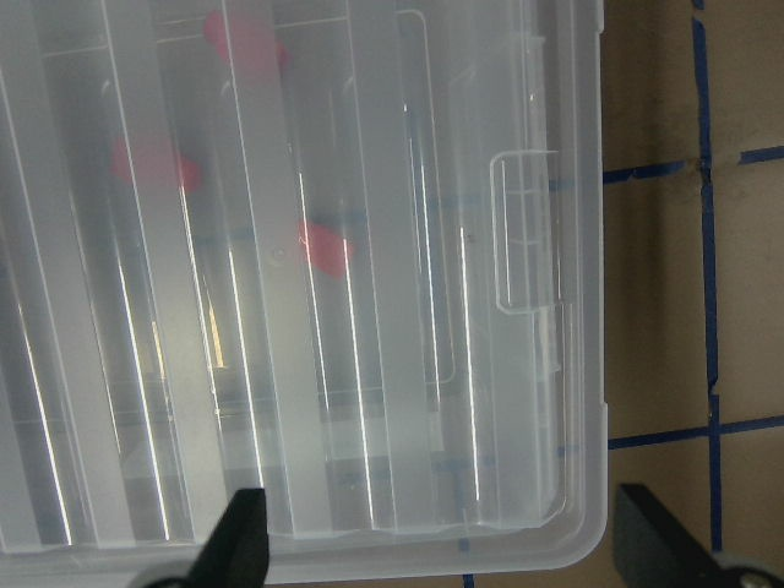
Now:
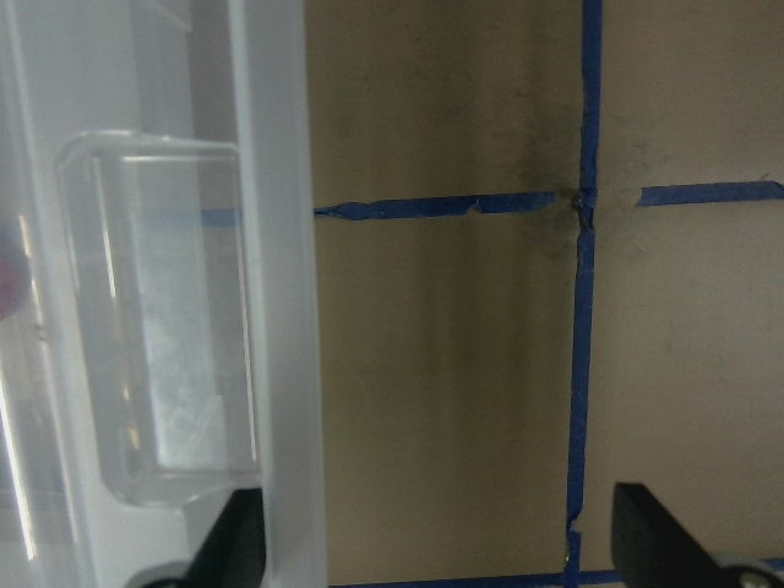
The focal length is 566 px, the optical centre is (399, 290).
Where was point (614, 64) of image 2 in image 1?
[716, 76]
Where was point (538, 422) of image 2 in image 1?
[683, 316]
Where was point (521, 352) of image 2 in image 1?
[669, 269]
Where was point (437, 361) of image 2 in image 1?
[613, 280]
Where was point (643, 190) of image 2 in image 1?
[742, 154]
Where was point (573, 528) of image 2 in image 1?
[714, 392]
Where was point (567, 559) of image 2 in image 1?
[710, 415]
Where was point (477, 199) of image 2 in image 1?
[634, 169]
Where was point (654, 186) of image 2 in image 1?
[748, 150]
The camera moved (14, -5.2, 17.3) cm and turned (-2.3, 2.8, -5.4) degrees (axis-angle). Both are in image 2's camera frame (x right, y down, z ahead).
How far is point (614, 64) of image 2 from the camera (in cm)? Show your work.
Same point in image 1: (716, 76)
Lens distortion: small
Without the rotation = (716, 76) rotated by (2.3, -2.8, 5.4) degrees = (704, 85)
Parallax in x = 704 − 614 = 90 px
Pixels from centre = 704 − 399 = 305 px
Depth = (focal length × move right − pixels from centre × move ahead) / parallax = (566 × 14 − 305 × 17.3) / 90 = (7924 − 5276.5) / 90 = 2647.5 / 90 = 29.4 cm
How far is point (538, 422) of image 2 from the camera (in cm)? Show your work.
Same point in image 1: (683, 316)
Lens distortion: small
Without the rotation = (683, 316) rotated by (2.3, -2.8, 5.4) degrees = (646, 318)
Parallax in x = 646 − 538 = 108 px
Pixels from centre = 646 − 399 = 247 px
Depth = (focal length × move right − pixels from centre × move ahead) / parallax = (566 × 14 − 247 × 17.3) / 108 = (7924 − 4273.1) / 108 = 3650.9 / 108 = 33.8 cm
